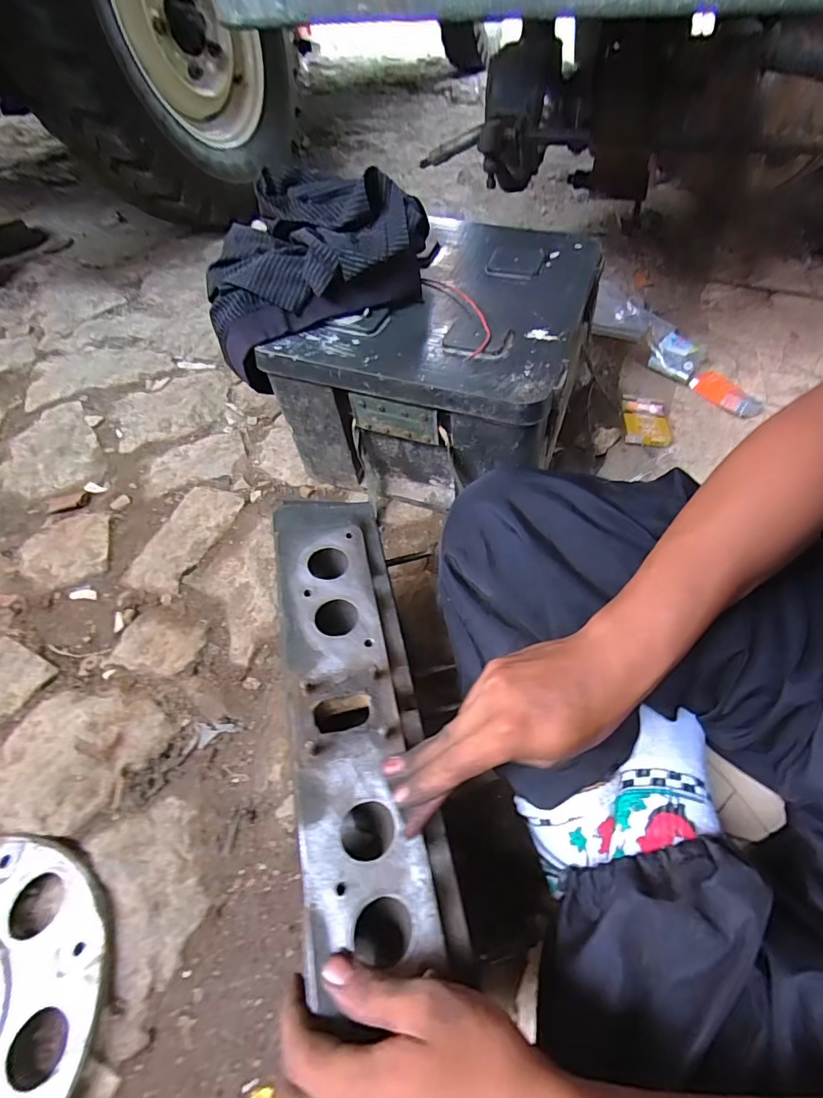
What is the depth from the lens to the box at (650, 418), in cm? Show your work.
Opposite edges: (647, 398), (647, 447)
Physical span parallel to the image plane ≈ 7.8 cm
Span in pixels = 447 − 398 = 49 px
Focal length ≈ 480 px
Depth = focal length × physical span / span in pixels = 480 × 7.8 / 49 = 76.4 cm
